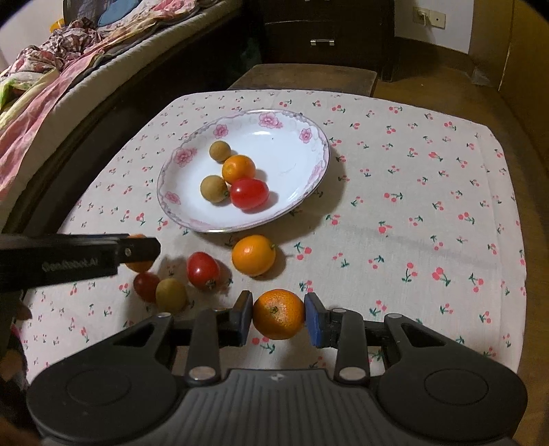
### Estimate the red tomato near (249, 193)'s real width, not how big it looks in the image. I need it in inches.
Approx. 1.4 in.

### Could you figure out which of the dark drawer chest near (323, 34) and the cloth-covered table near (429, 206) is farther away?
The dark drawer chest.

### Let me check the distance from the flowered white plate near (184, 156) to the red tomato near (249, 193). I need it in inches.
Approx. 4.8 in.

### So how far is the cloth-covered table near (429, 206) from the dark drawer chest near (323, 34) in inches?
Approx. 35.9 in.

